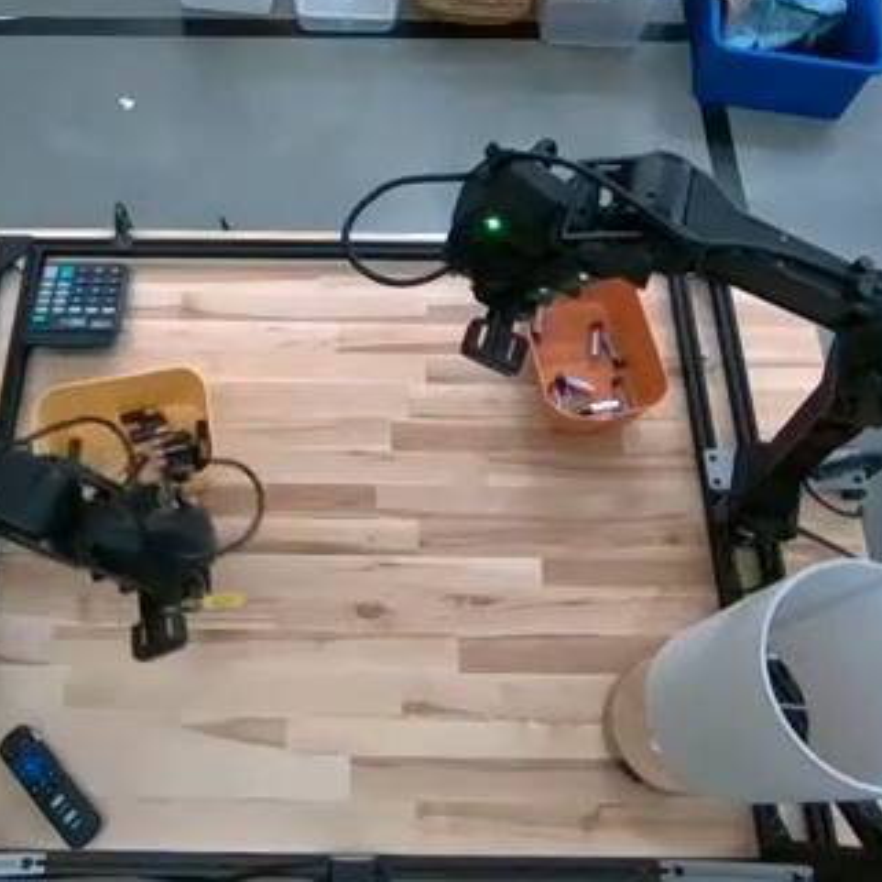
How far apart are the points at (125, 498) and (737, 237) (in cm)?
62.8
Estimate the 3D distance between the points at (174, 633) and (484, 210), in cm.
47.8
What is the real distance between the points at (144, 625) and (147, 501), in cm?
13.0
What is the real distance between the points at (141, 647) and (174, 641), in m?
0.034
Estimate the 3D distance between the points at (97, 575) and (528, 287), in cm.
47.5
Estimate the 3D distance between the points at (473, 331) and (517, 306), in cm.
4.8
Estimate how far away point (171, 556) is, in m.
0.752
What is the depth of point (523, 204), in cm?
62.6
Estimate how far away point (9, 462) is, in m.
0.722
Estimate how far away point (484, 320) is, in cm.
73.8
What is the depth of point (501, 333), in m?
0.740
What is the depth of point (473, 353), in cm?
73.6
